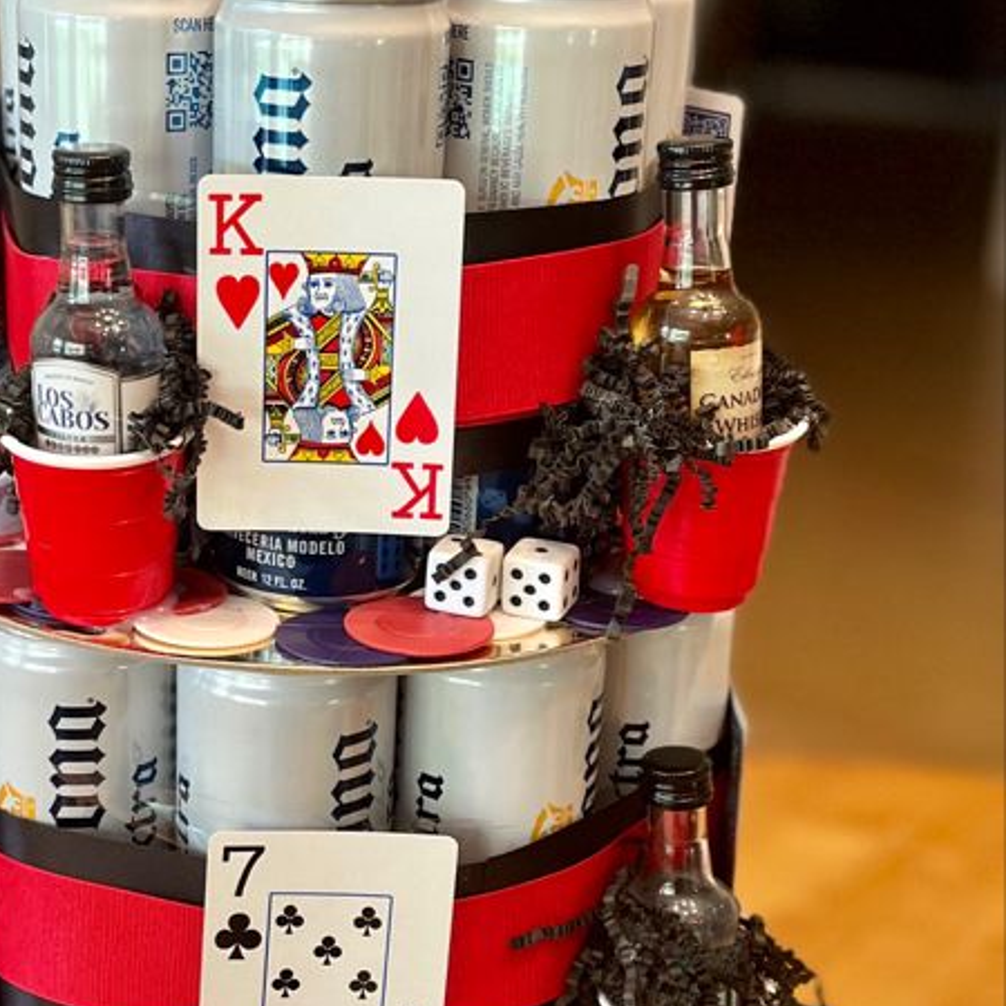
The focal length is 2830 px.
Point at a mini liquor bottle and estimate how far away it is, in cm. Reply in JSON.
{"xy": [92, 318], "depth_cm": 65.0}
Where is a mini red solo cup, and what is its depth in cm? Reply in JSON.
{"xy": [718, 530], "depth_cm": 67.8}
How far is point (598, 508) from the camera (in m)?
0.680
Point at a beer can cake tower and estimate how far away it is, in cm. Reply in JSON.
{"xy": [334, 705], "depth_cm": 68.0}
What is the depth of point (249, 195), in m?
0.647
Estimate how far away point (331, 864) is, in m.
0.682
